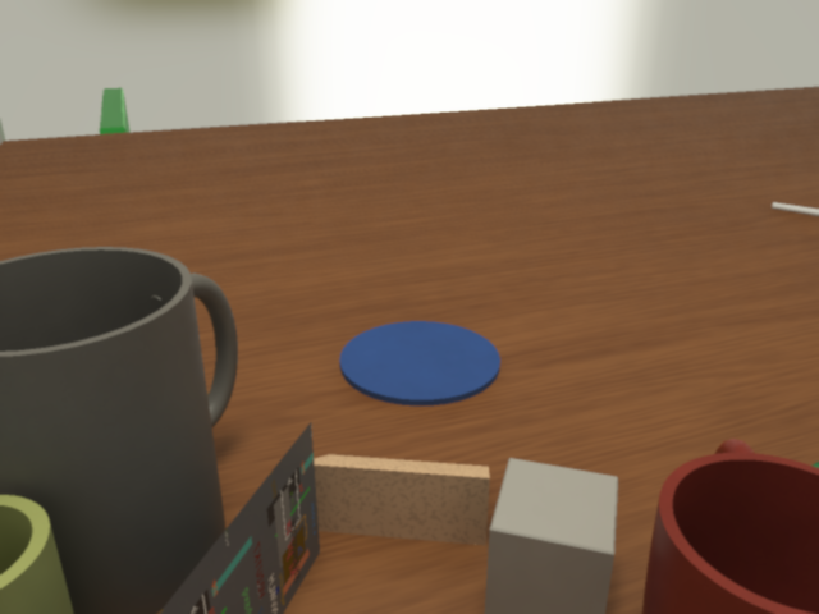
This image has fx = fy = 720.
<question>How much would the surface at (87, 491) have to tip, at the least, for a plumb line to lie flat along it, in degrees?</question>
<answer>0</answer>
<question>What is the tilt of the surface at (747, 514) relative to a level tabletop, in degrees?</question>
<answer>89</answer>
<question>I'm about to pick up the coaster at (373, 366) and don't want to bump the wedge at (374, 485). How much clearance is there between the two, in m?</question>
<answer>0.047</answer>
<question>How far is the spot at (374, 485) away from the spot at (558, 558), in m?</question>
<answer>0.079</answer>
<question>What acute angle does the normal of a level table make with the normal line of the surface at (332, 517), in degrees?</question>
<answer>90</answer>
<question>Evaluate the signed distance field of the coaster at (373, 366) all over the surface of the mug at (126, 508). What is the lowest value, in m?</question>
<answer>0.081</answer>
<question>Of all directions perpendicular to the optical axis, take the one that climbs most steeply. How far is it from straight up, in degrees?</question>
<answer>25</answer>
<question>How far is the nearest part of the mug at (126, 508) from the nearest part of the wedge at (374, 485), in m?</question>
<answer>0.031</answer>
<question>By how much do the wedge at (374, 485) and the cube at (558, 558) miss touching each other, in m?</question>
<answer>0.006</answer>
